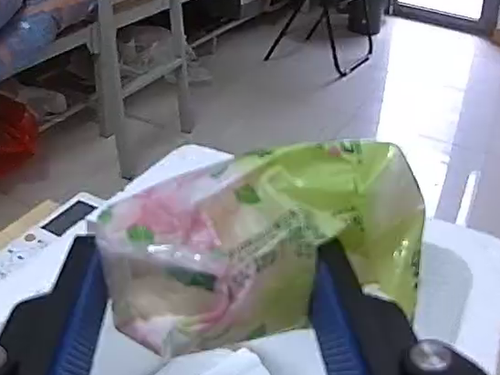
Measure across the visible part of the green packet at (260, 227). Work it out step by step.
Physical span ≈ 3.9 cm
Opposite edges: (247, 153), (280, 333)
Span in the image = √((280 − 247)² + (333 − 153)²) = 183 px
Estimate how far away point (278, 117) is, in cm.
224.8
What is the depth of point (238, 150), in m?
2.01
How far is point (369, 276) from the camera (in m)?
0.12
